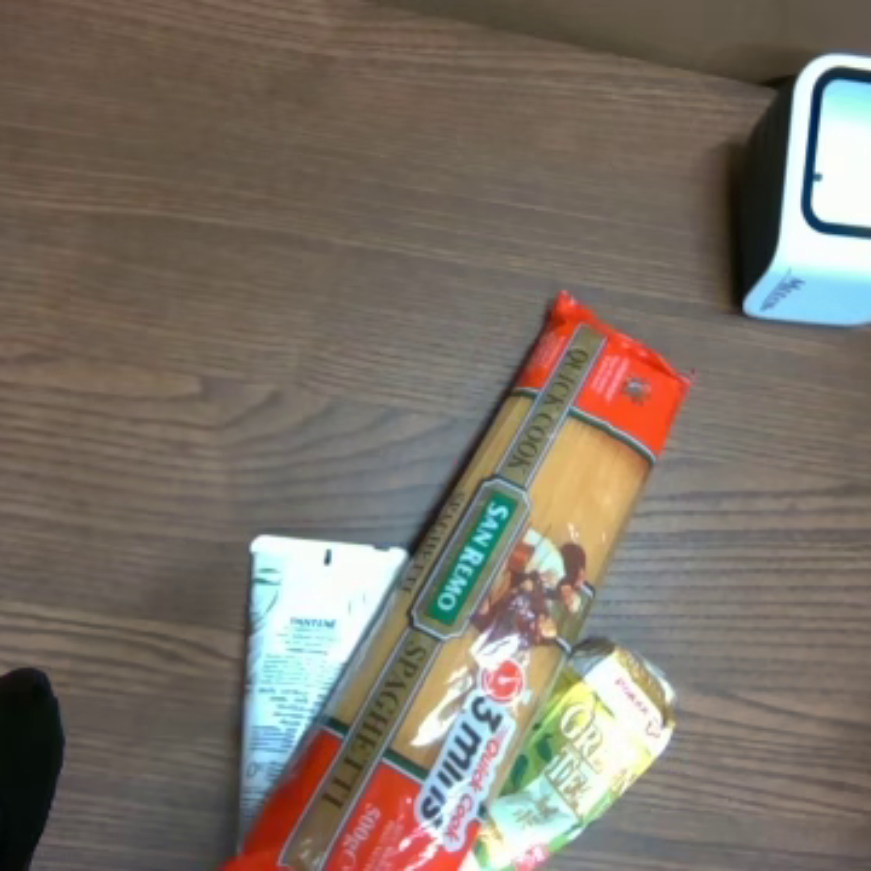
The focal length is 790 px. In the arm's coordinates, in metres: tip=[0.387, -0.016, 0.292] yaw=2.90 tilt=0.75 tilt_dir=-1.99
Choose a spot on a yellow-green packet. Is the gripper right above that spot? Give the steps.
Yellow-green packet: at (598, 736)
Spot straight below the gripper: (364, 676)
Gap right in the image ≈ 0.103 m
Gap up in the image ≈ -0.024 m
Image right, in the arm's axes = (cos(yaw), sin(yaw)) = (cos(2.90), sin(2.90)) = (-0.971, 0.239)
Image up, in the arm's axes = (-sin(yaw), cos(yaw)) = (-0.239, -0.971)
Move = gap right * image right + gap up * image up = 0.103 * (-0.971, 0.239) + (-0.024) * (-0.239, -0.971) = (-0.094, 0.048) m
New position = tip + move = (0.387, -0.016) + (-0.094, 0.048) = (0.293, 0.032) m
Length of the move = sqrt((-0.094)^2 + 0.048^2) = 0.106 m
Lined up (within 0.02 m)? 0.106 >= 0.02, so no
